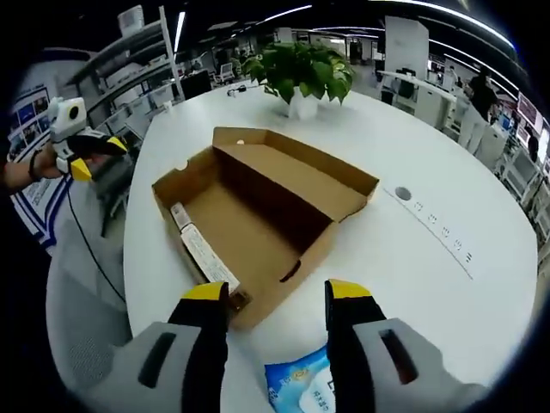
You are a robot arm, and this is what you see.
<question>Work out whether the round grommet near x=402, y=195 or the white label strip near x=206, y=253 is the more distant one.</question>
<answer>The round grommet.</answer>
<question>Work out whether the potted green plant near x=300, y=74 or pixel x=130, y=260 is the more distant one.</question>
<answer>The potted green plant near x=300, y=74.</answer>
<question>Work out whether pixel x=143, y=257 or pixel x=279, y=315 is the more distant one.</question>
<answer>Pixel x=143, y=257.</answer>
<question>Work out whether pixel x=198, y=69 or the open brown cardboard shoe box near x=258, y=218 is the more distant one.</question>
<answer>Pixel x=198, y=69.</answer>
<question>Work out whether pixel x=168, y=102 or pixel x=331, y=163 is the more distant one.</question>
<answer>Pixel x=168, y=102.</answer>
<question>What's the distance from my viewpoint to pixel x=195, y=57?</question>
<answer>Approx. 4018 millimetres.</answer>
